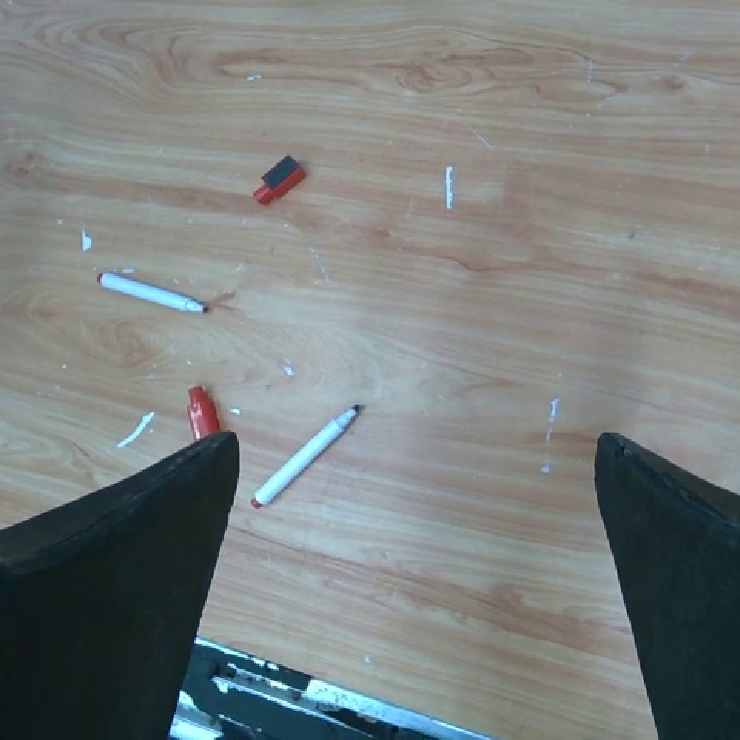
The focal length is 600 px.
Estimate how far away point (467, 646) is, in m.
0.32
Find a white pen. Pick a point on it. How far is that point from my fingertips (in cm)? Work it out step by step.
Where the fingertips would meet: pixel (393, 445), depth ≈ 14.9 cm
White pen: pixel (306, 455), depth ≈ 34.8 cm
Ahead = object depth - fingertip depth = 34.8 - 14.9 = 19.9 cm
Right of the fingertips ≈ -6.0 cm
Down from the fingertips ≈ 3.2 cm
Total distance = √(ahead² + right² + down²) = √(19.9² + (-6.0)² + 3.2²) = 21.0 cm
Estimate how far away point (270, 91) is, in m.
0.39
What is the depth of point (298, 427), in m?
0.36
